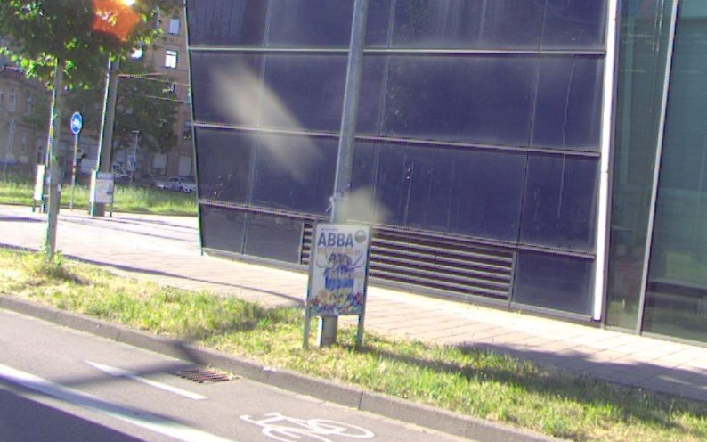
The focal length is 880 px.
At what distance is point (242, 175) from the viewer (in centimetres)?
1592

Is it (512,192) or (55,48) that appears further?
(512,192)

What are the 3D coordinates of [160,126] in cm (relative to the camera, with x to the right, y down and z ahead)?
(-1654, -798, 7936)

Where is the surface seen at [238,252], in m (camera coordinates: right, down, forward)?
(-2.00, 0.55, 15.96)

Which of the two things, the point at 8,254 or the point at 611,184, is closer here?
the point at 611,184

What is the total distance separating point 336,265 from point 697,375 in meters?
3.96

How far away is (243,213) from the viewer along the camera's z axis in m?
15.9

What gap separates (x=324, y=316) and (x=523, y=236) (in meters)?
4.62

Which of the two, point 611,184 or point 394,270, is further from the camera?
point 394,270

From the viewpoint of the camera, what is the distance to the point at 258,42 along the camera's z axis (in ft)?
51.8

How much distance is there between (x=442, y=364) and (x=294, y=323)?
2.20m

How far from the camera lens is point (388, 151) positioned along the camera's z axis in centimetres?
1400

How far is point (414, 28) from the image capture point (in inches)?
542

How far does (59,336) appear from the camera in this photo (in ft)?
29.3

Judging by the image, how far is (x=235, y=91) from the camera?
1624 cm

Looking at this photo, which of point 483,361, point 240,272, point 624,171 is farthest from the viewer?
point 240,272

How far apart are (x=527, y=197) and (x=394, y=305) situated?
2422mm

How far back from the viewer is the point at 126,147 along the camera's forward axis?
260ft

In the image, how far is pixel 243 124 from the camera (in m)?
16.0

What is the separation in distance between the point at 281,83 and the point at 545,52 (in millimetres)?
5014

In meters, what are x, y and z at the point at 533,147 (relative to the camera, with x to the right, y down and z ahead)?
(2.59, -1.02, 12.36)

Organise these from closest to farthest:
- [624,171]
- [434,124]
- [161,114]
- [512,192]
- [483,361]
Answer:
[483,361] → [624,171] → [512,192] → [434,124] → [161,114]

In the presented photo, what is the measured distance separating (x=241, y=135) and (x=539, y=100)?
19.2 ft
